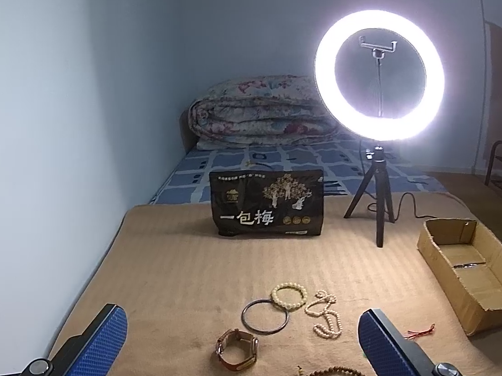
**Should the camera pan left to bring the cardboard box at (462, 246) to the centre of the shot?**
No

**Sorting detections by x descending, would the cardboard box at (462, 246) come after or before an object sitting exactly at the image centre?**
Before

